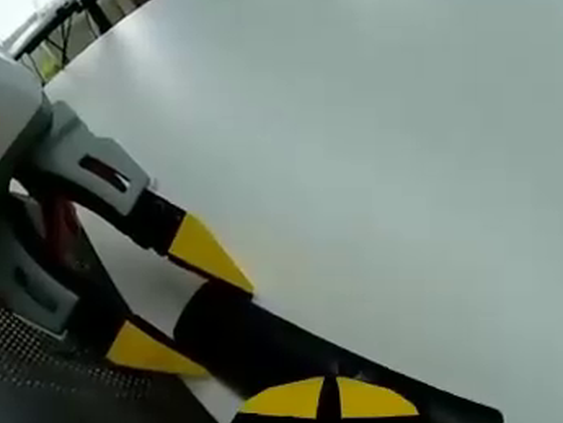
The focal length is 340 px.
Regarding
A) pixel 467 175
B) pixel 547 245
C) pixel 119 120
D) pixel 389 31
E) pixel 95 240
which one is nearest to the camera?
pixel 547 245

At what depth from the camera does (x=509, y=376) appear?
0.357 feet

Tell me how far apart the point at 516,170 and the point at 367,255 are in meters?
0.10

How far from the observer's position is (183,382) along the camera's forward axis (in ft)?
0.51

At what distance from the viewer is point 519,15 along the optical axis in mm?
235

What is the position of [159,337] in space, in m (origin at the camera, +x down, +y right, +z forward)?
(0.058, -0.058, 0.146)

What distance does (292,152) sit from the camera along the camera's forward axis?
0.716 ft

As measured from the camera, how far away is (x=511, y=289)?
128mm

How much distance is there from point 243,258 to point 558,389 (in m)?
0.17

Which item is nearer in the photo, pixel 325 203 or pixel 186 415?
pixel 186 415

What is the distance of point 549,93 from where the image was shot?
0.18 meters

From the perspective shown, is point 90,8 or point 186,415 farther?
point 90,8

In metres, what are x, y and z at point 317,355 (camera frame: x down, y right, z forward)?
(0.058, 0.013, 0.130)

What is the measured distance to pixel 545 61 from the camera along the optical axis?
194mm

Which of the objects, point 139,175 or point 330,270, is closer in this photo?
point 139,175

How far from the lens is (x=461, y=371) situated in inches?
4.68

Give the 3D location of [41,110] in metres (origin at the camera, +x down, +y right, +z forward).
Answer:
(-0.041, -0.100, 0.112)

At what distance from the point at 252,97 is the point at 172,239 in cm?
16.1

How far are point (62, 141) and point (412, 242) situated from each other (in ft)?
0.56

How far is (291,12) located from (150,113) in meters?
0.19

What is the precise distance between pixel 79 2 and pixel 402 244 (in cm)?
82.1

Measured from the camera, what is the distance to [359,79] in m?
0.24

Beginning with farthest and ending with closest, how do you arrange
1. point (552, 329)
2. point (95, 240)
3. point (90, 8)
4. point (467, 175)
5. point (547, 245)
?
point (90, 8) → point (95, 240) → point (467, 175) → point (547, 245) → point (552, 329)
